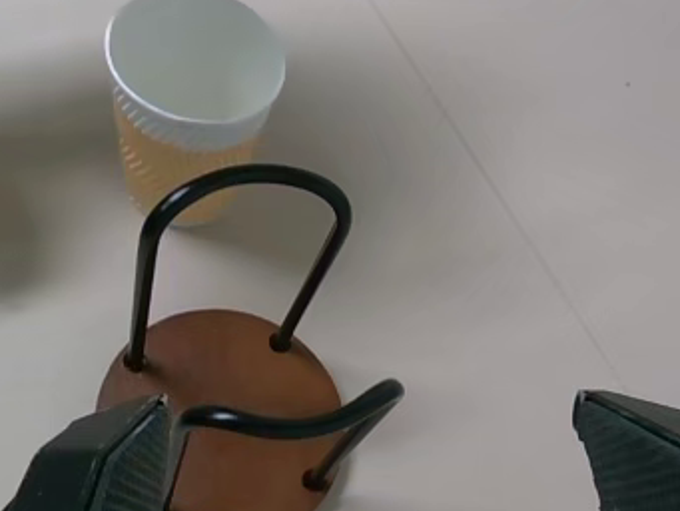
- the surface at (50, 416) depth estimate: 30.8 centimeters
- the surface at (126, 346) depth estimate: 32.6 centimeters
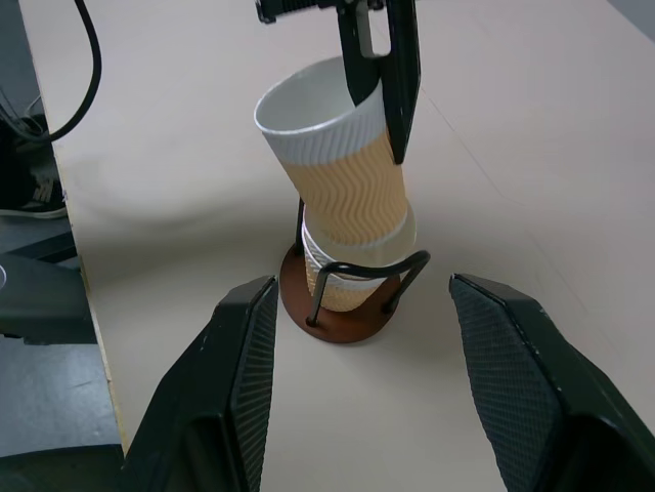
- the stacked cups located at (348, 296) depth estimate: 27.6 centimeters
- the paper cup located at (344, 170) depth estimate: 18.3 centimeters
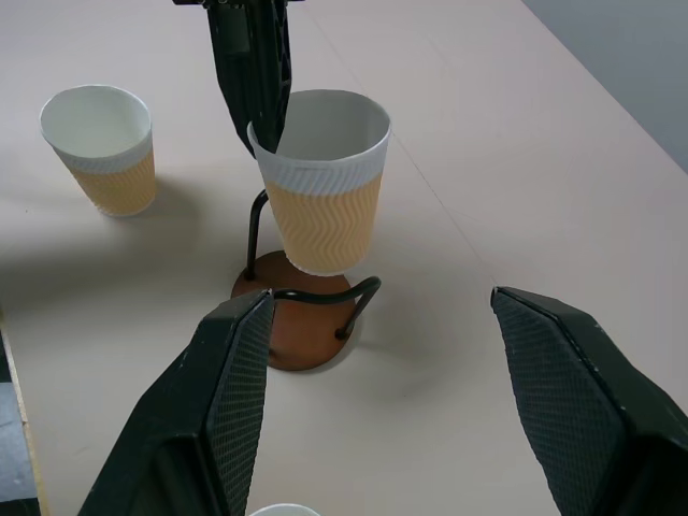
- the surface at (402, 319) depth estimate: 36.1 centimeters
- the surface at (300, 169) depth estimate: 19.6 centimeters
